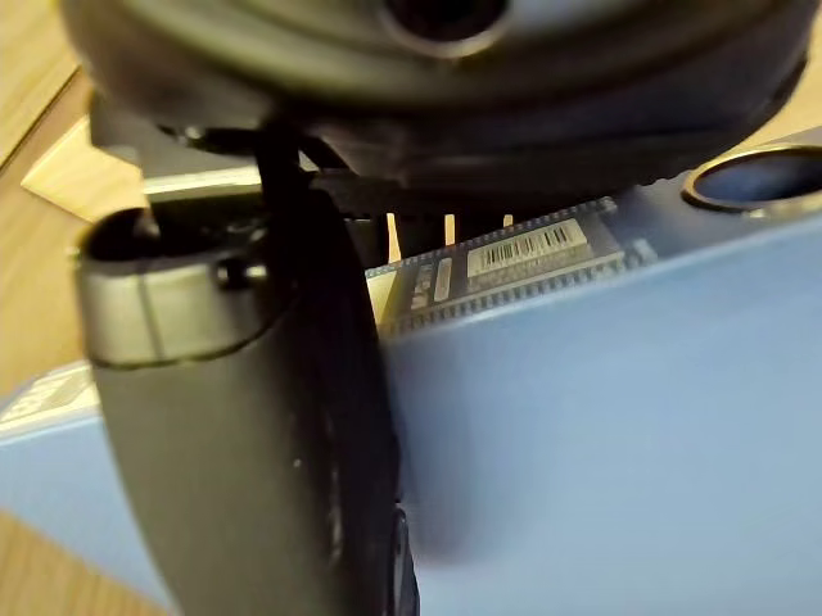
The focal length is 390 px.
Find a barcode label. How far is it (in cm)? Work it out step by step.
Position in the image: (555, 238)
Opposite edges: (467, 264), (580, 230)
Size in pixels = √((580 - 467)² + (264 - 230)²) = 118 px
Real size ≈ 2.3 cm
Depth = focal length × real size / size in pixels = 390 × 2.3 / 118 = 7.6 cm
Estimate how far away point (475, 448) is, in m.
0.082
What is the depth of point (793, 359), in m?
0.068
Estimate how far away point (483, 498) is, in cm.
8.9
